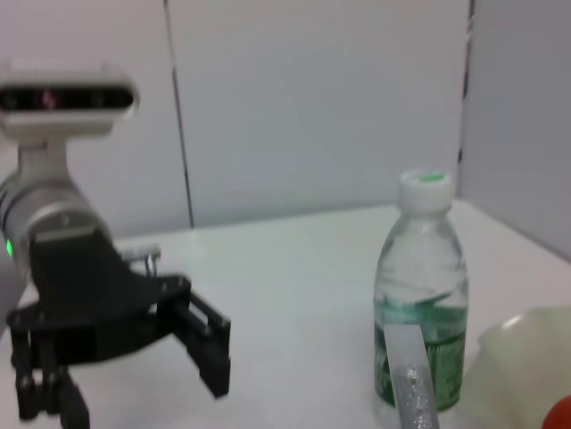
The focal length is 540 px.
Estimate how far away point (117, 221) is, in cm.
75.6
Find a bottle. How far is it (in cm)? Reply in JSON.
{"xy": [419, 295], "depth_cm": 32.8}
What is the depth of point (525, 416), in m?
0.371
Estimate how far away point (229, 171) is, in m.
0.756
